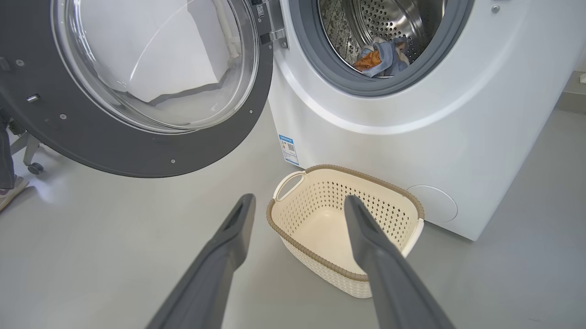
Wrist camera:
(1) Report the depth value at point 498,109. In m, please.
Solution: About 0.288 metres.
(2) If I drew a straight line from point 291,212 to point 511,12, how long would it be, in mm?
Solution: Best guess: 465 millimetres.
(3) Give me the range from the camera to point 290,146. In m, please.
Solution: Around 0.685 metres.
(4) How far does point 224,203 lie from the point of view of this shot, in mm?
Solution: 685 millimetres, roughly.
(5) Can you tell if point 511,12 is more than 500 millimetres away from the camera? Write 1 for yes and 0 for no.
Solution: 0
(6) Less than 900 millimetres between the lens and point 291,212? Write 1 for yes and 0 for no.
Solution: 1
